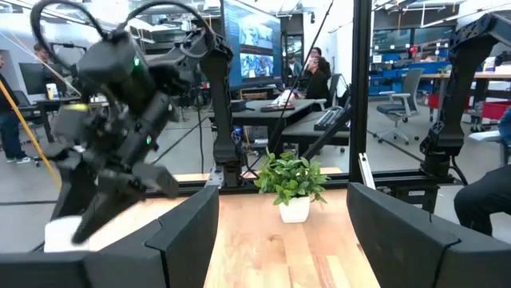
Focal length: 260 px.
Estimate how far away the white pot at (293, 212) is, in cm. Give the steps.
Real span ≈ 6.7 cm
Edges: (279, 210), (309, 210)
Apparent span = 309 - 279 = 30 px
Depth = focal length × real span / apparent span = 260 × 6.7 / 30 = 58.1 cm
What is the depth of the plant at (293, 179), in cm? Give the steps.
Real span ≈ 13.5 cm
Edges: (259, 174), (320, 184)
Apparent span = √((320 - 259)² + (184 - 174)²) = 62 px
Depth = focal length × real span / apparent span = 260 × 13.5 / 62 = 56.6 cm
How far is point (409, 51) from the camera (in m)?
4.635
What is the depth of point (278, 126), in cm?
121.6
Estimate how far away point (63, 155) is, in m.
0.312
